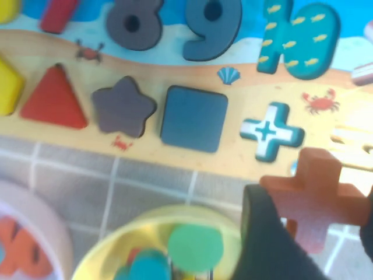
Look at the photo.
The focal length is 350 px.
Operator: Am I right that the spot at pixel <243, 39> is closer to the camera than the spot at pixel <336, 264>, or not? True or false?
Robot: True.
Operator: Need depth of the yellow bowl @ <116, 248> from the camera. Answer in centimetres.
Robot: 22 centimeters.
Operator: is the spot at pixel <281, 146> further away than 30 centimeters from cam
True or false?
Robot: False.
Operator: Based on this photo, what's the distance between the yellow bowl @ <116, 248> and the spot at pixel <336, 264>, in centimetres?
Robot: 14 centimeters.
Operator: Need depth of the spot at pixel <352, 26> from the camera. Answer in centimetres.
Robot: 18 centimeters.
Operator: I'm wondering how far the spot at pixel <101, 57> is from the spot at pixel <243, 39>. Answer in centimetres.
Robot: 8 centimeters.
